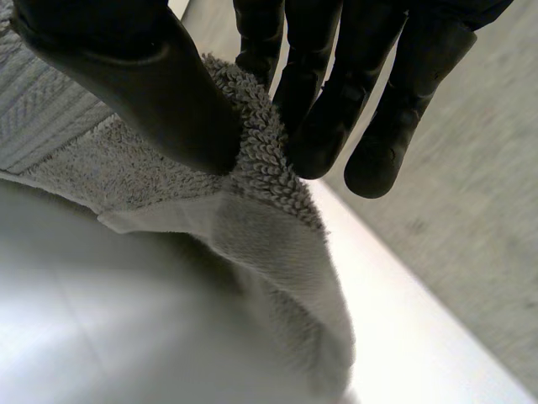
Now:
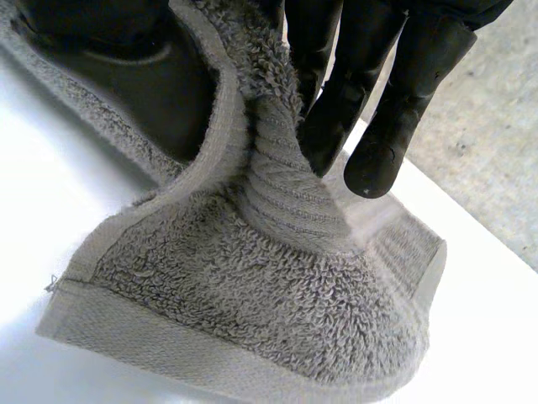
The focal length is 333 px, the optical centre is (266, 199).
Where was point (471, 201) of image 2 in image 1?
[428, 276]
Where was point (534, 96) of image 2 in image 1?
[481, 185]
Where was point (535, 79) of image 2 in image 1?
[480, 170]
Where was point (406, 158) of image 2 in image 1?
[370, 230]
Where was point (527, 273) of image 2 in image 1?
[477, 354]
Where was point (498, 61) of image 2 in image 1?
[449, 151]
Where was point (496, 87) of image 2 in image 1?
[448, 173]
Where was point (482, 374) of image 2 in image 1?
out of view
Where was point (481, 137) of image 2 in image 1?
[437, 217]
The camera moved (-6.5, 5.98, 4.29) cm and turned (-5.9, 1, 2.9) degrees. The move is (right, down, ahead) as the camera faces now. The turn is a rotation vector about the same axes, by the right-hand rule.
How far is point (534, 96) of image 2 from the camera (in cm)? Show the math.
Same point in image 1: (481, 185)
Lens distortion: small
Without the rotation = (481, 185) rotated by (5.9, -1, -2.9) degrees = (473, 140)
Disparity in x = 473 - 534 = -61 px
Pixels from centre = 473 - 266 = 207 px
Depth = (focal length · move right - pixels from centre · move ahead) / disparity = (333 · (-6.5) - 207 · 4.29) / (-61) = (-2164.5 - 888.03) / (-61) = -3052.53 / (-61) = 50.0 cm
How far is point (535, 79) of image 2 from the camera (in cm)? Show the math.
Same point in image 1: (480, 170)
Lens distortion: small
Without the rotation = (480, 170) rotated by (5.9, -1, -2.9) degrees = (473, 125)
Disparity in x = 473 - 535 = -62 px
Pixels from centre = 473 - 266 = 207 px
Depth = (focal length · move right - pixels from centre · move ahead) / disparity = (333 · (-6.5) - 207 · 4.29) / (-62) = (-2164.5 - 888.03) / (-62) = -3052.53 / (-62) = 49.2 cm
